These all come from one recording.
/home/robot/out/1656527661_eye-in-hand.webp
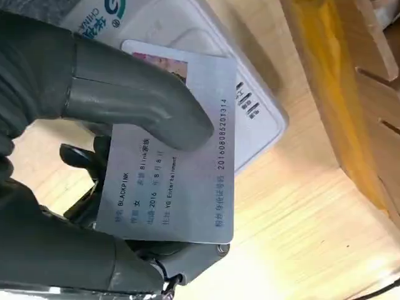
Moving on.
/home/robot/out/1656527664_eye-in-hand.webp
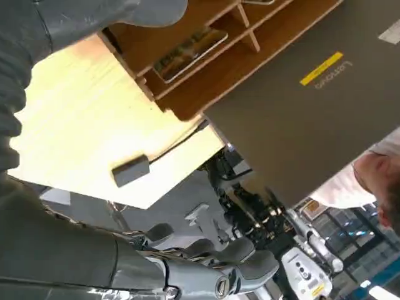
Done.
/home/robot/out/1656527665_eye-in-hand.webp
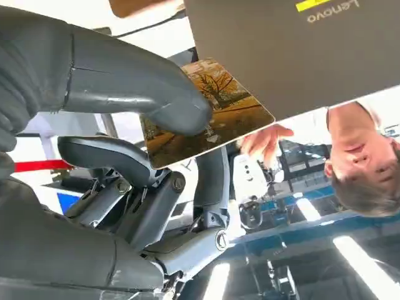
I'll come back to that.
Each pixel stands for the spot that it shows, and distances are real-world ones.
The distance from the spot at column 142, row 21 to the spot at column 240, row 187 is 67.1 inches.
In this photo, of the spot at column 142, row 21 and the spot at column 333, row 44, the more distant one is the spot at column 142, row 21.
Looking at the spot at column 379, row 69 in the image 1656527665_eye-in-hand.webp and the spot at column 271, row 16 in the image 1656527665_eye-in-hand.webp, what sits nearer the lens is the spot at column 379, row 69 in the image 1656527665_eye-in-hand.webp.
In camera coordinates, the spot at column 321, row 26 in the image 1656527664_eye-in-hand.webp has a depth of 18.0 inches.
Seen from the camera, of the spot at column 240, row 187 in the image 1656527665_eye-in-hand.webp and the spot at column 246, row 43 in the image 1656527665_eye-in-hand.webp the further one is the spot at column 240, row 187 in the image 1656527665_eye-in-hand.webp.
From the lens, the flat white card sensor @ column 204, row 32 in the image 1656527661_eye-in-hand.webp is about 5.5 inches away.
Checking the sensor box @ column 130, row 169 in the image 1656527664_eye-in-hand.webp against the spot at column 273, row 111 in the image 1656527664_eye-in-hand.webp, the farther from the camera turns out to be the sensor box @ column 130, row 169 in the image 1656527664_eye-in-hand.webp.
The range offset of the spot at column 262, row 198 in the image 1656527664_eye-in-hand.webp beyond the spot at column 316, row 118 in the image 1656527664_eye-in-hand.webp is 72.8 inches.
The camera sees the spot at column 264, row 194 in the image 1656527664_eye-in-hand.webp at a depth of 88.8 inches.
